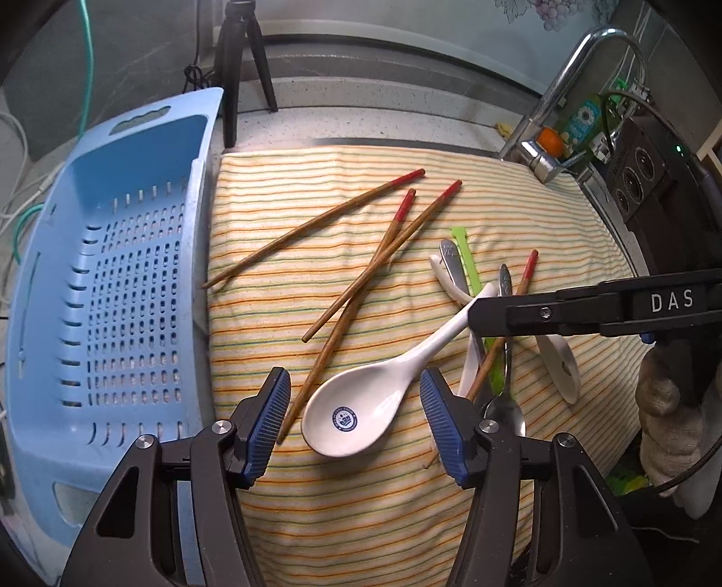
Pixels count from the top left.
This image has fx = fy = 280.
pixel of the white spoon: [356, 413]
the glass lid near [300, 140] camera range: Not in this picture
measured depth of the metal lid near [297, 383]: No metal lid in this image
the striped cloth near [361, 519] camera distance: 122 mm
